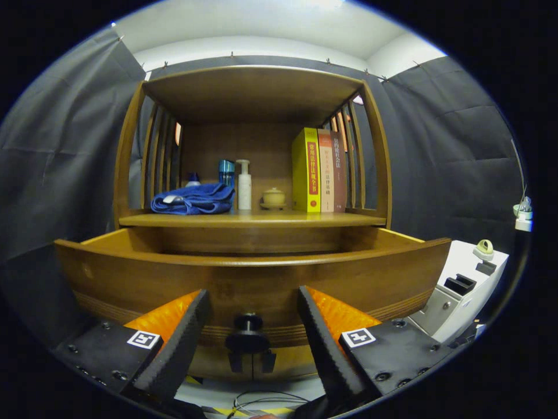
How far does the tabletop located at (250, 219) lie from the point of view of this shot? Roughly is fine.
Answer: about 35 centimetres
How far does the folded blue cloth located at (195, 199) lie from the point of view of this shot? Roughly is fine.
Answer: about 41 centimetres
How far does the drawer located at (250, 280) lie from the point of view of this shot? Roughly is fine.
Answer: about 14 centimetres
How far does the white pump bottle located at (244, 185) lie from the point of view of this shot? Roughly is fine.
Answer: about 64 centimetres
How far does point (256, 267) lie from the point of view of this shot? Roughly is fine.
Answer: about 14 centimetres
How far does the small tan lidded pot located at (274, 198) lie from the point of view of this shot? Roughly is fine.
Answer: about 62 centimetres
